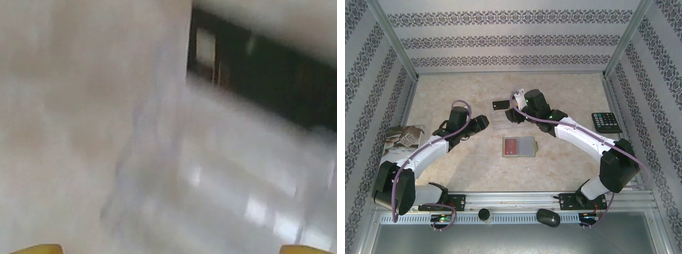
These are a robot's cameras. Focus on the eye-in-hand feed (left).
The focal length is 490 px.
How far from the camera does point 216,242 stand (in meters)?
0.295

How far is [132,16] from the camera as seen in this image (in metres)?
0.377

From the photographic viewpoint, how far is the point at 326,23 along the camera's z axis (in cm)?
34.8

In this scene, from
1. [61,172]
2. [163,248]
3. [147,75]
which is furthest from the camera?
[147,75]

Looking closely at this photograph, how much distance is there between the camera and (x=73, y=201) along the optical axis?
32.0cm

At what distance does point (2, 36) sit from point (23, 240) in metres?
0.168

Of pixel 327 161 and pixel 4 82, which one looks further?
pixel 4 82

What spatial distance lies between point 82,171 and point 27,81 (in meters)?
0.088

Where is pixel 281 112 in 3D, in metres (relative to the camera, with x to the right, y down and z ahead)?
(0.054, -0.007, 0.235)

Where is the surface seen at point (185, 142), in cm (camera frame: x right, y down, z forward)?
(1.2, 1.0, 32.5)

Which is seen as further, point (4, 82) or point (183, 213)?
point (4, 82)

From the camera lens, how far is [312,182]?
11.87 inches

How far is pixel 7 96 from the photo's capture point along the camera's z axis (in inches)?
14.27

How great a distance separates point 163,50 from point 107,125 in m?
0.070

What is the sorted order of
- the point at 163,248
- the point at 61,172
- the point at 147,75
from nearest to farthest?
the point at 163,248 → the point at 61,172 → the point at 147,75

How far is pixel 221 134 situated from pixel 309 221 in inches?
3.01

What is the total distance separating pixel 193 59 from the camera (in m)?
0.249

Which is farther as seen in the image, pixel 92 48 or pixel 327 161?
pixel 92 48

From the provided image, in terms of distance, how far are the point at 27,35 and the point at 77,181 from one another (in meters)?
0.134

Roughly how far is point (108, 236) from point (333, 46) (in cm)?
19.8

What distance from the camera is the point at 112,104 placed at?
34.6 cm

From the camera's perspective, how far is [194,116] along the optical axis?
0.333 m

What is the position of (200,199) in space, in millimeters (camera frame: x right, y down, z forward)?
(20, 44, 308)
